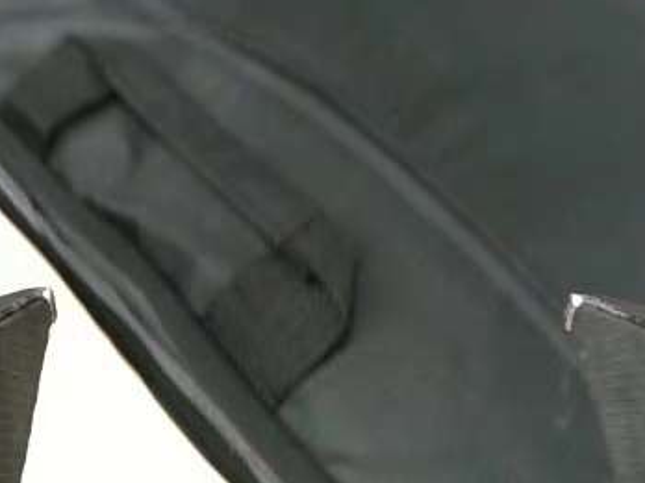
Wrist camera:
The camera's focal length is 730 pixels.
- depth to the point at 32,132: 12 inches
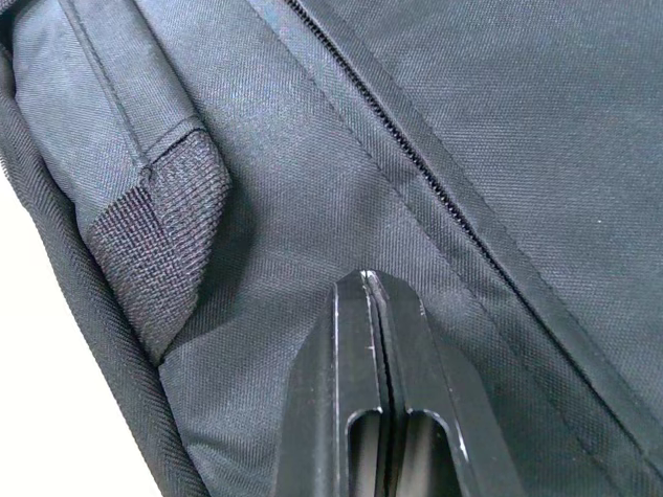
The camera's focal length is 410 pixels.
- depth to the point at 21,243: 5 inches
